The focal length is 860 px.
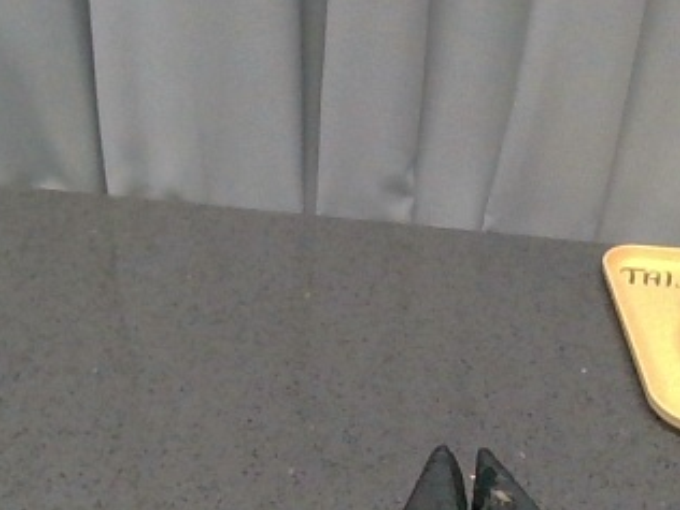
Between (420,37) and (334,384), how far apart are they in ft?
0.887

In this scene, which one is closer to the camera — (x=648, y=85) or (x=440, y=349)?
(x=440, y=349)

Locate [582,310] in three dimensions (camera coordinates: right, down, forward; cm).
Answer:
(18.1, 4.2, 63.4)

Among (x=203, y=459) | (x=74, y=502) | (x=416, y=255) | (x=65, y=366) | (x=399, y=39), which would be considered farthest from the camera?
(x=416, y=255)

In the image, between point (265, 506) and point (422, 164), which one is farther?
point (422, 164)

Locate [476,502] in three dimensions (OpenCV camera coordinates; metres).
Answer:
(0.014, 0.025, 0.086)

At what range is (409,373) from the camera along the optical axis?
553 millimetres

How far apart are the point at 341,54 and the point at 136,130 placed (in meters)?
0.192

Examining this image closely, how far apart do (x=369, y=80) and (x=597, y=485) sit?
0.348 metres

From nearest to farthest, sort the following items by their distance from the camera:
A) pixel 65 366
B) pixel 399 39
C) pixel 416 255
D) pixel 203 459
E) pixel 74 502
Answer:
pixel 74 502 < pixel 203 459 < pixel 65 366 < pixel 399 39 < pixel 416 255

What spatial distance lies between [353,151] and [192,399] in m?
0.266

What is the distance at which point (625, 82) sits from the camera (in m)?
0.638

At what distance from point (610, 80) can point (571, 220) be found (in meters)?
0.122

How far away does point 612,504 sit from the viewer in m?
0.451

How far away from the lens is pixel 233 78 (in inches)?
27.07

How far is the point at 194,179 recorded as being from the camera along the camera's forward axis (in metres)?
0.743

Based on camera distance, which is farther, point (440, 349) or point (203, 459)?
point (440, 349)

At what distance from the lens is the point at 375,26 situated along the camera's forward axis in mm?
639

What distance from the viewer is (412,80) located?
0.662m

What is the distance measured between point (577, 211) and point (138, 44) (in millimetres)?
374

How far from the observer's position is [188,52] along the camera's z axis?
683 millimetres

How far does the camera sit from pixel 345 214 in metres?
0.735

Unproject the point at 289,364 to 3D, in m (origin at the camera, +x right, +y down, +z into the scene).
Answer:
(-0.032, 0.072, 0.557)
